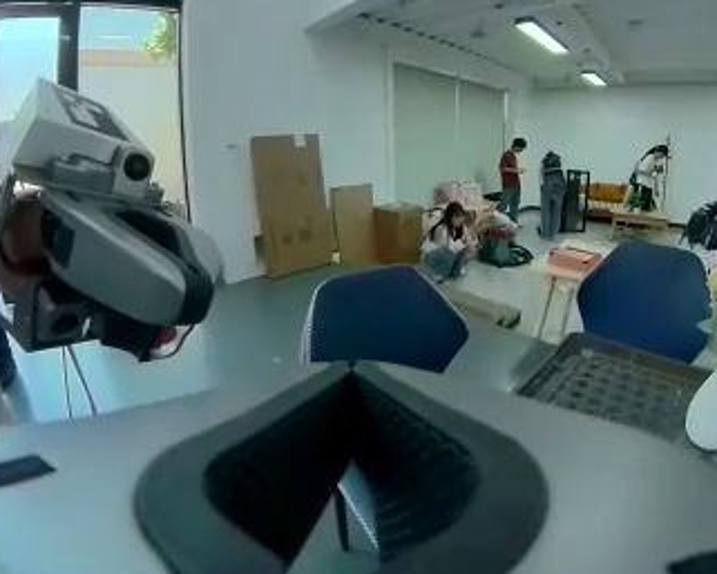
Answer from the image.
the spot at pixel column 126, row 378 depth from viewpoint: 176 centimetres
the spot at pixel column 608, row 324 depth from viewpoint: 101 centimetres
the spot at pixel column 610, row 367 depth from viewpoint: 68 centimetres
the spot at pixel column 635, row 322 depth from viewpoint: 93 centimetres
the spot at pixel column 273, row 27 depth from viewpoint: 249 centimetres
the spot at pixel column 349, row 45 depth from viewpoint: 304 centimetres
